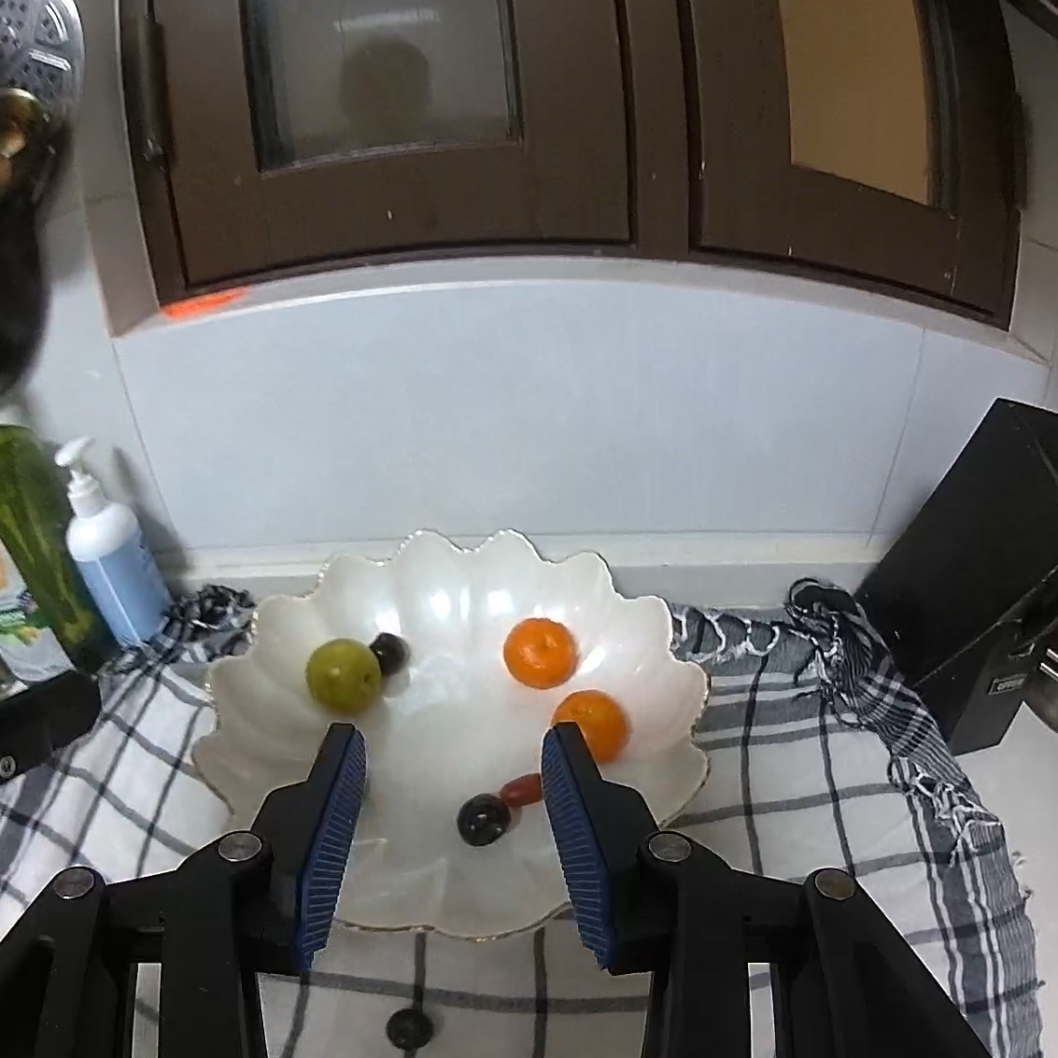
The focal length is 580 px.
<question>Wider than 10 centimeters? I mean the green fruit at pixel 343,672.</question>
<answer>No</answer>
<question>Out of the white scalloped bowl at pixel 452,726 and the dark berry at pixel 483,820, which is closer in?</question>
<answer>The dark berry</answer>
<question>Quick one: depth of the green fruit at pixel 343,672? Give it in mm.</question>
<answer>352 millimeters</answer>
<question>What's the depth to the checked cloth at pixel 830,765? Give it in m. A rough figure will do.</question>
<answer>0.31 meters</answer>
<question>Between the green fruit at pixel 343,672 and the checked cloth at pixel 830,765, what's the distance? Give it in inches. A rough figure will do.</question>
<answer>13 inches</answer>
